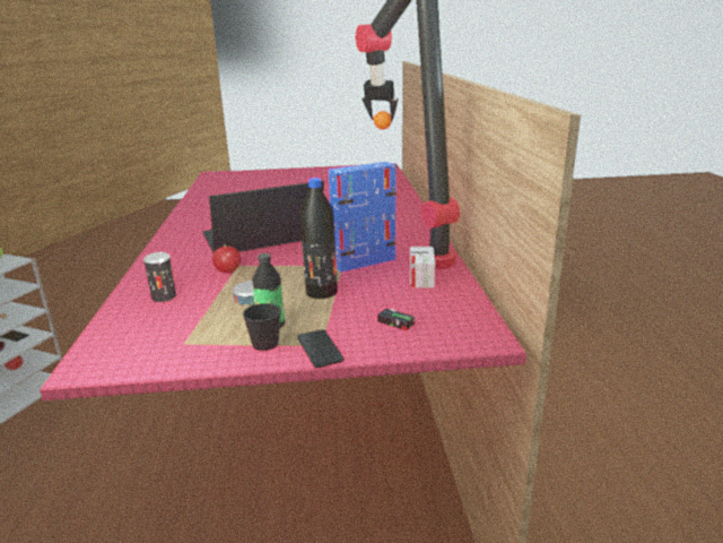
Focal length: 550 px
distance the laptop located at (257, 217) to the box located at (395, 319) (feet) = 2
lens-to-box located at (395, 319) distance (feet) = 4
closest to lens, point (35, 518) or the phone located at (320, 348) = phone located at (320, 348)
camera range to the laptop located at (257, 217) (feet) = 6
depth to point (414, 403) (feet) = 8
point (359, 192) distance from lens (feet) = 5
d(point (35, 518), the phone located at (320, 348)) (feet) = 5
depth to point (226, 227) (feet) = 6
